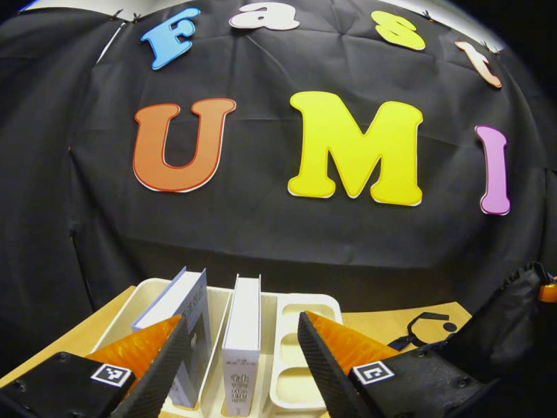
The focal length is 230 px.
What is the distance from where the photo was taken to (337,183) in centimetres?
53.8

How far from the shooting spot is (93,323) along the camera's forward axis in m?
0.332

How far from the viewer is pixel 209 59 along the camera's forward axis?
1.713 feet

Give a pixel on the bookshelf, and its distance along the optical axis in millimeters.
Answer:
[292, 361], 237 millimeters

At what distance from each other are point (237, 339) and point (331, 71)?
2.251 ft

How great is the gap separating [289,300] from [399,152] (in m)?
0.473

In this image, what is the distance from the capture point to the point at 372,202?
532mm

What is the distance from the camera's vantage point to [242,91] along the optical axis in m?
0.531

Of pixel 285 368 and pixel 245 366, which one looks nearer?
pixel 245 366

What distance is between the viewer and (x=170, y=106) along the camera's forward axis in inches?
20.82

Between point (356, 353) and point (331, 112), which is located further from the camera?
point (331, 112)

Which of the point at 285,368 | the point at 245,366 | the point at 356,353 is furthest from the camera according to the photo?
the point at 285,368

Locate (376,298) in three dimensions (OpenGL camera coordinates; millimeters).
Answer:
(291, -283, -562)

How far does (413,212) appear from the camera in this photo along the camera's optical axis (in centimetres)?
51.7

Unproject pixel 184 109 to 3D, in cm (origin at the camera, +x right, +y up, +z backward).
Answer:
(-24.9, 32.0, -53.2)

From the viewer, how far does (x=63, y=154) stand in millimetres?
481

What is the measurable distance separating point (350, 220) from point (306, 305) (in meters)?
0.283

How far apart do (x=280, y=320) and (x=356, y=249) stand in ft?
1.020
